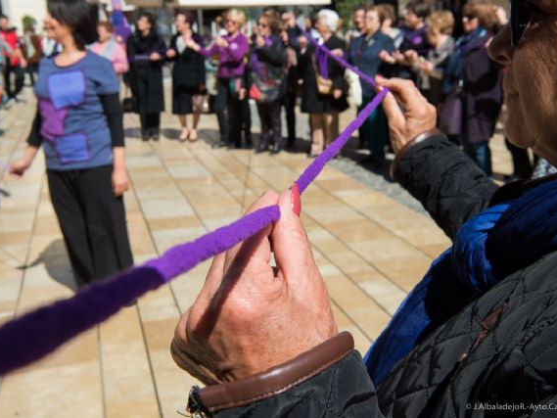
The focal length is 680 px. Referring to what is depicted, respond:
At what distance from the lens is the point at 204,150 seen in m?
10.6

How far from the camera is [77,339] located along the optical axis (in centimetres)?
56

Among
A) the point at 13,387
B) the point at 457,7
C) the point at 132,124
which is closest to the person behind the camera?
the point at 13,387

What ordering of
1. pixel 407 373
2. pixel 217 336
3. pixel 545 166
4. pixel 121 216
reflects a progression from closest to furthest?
pixel 217 336 < pixel 407 373 < pixel 545 166 < pixel 121 216

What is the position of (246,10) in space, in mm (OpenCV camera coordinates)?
(-924, -5685, 19555)

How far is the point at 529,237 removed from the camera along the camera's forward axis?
1.00m

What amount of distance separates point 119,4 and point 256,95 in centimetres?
424

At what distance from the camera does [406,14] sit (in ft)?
29.7

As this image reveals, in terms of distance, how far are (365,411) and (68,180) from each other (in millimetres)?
3877

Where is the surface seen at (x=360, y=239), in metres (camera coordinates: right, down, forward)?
(0.72, 0.26, 5.96)

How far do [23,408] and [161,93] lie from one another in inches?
326

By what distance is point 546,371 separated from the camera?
2.42 feet

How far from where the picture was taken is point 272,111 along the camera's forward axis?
10.0m

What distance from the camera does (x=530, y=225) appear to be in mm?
1001

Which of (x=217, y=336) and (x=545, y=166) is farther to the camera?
(x=545, y=166)

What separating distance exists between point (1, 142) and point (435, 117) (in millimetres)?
11025

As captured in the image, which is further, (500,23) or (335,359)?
(500,23)

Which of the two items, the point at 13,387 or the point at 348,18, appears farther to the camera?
the point at 348,18

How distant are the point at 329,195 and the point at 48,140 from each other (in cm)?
379

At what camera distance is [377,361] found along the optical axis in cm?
135

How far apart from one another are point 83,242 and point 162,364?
127 centimetres

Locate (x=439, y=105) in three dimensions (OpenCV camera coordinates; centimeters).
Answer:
(186, -120, 790)

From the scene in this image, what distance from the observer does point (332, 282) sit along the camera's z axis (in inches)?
195
